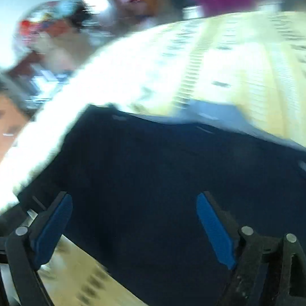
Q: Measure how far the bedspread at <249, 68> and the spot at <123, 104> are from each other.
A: approximately 39.3 cm
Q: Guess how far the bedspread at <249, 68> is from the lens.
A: approximately 40.1 cm
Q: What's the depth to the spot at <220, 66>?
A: approximately 45.2 cm
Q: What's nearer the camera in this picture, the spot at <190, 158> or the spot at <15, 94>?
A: the spot at <190, 158>
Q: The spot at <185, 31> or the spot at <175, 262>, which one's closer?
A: the spot at <175, 262>
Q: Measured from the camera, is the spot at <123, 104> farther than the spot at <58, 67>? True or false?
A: false
